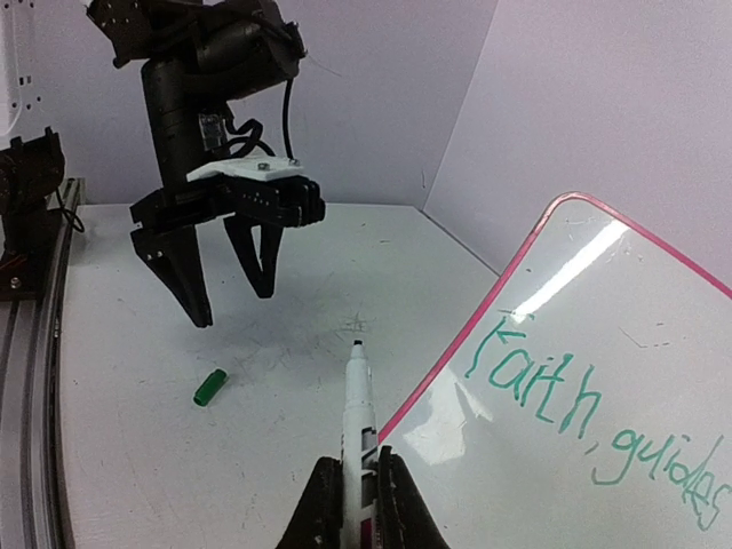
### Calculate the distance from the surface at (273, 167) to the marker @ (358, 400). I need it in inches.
6.3 in

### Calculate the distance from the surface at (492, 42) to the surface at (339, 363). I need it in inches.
29.2 in

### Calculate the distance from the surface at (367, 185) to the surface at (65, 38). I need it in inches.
25.3 in

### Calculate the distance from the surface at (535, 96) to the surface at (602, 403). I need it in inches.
25.6 in

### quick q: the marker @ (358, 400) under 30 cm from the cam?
yes

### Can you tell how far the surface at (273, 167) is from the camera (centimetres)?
22.4 cm

